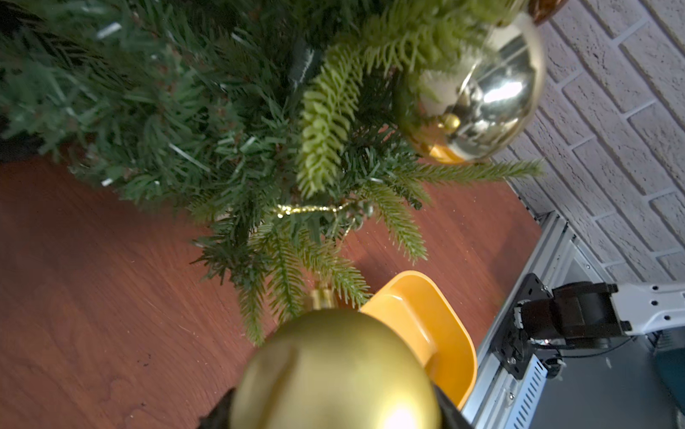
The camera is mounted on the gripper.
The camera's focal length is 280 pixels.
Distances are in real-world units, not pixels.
Work out how far the spot at pixel (x=158, y=390) is from the spot at pixel (x=223, y=377). About 6.1cm
Distance, the spot at pixel (x=525, y=316) to the spot at pixel (x=244, y=222)? About 52.2cm
distance from camera to the spot at pixel (x=244, y=222)? About 17.7cm
For this image, is the spot at pixel (x=662, y=92) less than 32cm away from the camera? No
Along the viewing direction, how far away is the spot at pixel (x=525, y=316)? About 49.6cm
Let me know the depth of the spot at pixel (x=158, y=390). About 27.1cm
What depth would a depth sensor at the camera report for the spot at pixel (x=461, y=123)? About 11.1cm
Give me the depth of the spot at pixel (x=223, y=377). About 29.9cm
